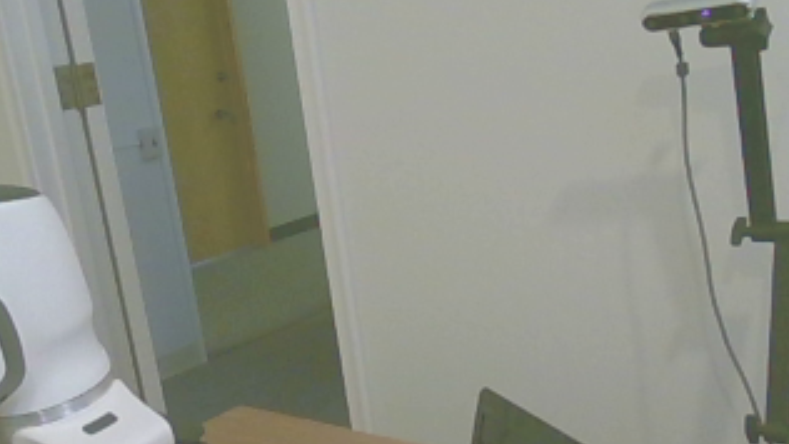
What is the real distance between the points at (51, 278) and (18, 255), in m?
0.024
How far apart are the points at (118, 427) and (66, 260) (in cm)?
10.6
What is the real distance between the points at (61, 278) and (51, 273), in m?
0.008
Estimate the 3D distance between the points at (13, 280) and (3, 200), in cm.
4.6
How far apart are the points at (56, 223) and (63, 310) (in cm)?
5.2
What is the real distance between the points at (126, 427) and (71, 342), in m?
0.061
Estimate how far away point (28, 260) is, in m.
0.571
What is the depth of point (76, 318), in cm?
59.8
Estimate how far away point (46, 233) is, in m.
0.580
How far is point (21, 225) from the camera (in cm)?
56.8
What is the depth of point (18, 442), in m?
0.596
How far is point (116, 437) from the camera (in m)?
0.592
